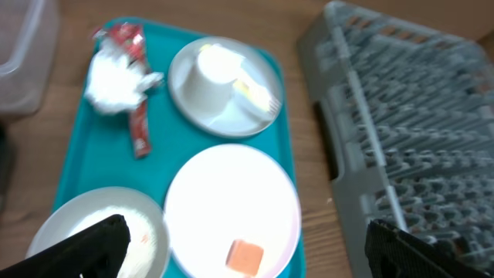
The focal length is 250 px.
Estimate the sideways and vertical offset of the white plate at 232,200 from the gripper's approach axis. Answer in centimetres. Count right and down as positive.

[-2.1, 15.9]

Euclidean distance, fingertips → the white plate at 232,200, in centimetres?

26.3

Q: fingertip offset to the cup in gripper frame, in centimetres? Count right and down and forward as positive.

[-4.3, -0.7, 25.1]

